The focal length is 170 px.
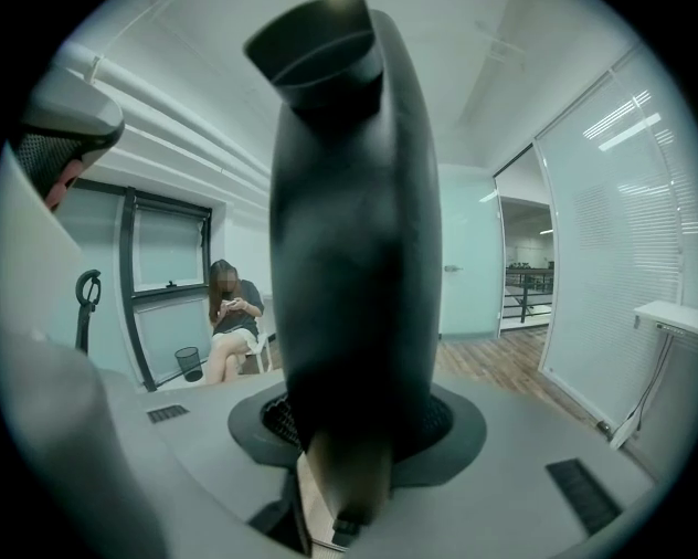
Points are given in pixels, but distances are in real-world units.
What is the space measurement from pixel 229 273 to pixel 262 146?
6.485ft

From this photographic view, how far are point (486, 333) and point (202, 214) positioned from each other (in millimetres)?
3978

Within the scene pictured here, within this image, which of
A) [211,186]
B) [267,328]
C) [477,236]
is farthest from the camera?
[267,328]

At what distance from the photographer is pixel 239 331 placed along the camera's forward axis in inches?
43.91

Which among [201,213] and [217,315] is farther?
[201,213]

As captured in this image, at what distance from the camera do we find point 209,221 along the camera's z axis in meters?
1.553

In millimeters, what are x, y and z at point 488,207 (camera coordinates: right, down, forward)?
(1948, -1013, 1807)

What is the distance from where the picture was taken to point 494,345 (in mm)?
1757

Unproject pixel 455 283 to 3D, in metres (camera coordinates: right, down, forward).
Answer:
(1.425, 0.053, 2.005)

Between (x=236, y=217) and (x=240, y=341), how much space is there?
1.468m

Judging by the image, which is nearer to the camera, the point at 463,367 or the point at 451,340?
the point at 463,367

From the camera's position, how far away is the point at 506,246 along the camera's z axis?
6.095ft

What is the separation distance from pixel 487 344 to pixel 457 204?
6.480 ft

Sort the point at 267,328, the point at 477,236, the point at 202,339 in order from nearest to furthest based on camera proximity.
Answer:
the point at 202,339, the point at 477,236, the point at 267,328

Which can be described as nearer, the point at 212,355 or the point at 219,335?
the point at 212,355

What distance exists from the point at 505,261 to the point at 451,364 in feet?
5.236

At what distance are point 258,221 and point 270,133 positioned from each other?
4.755ft

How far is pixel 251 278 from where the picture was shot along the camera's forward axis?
1.975m

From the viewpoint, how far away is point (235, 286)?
4.194ft

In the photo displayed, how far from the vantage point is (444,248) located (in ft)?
6.586

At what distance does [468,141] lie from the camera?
1.775m

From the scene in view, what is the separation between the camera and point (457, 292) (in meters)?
2.004

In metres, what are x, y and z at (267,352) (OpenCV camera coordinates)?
(-0.863, 0.780, 1.593)
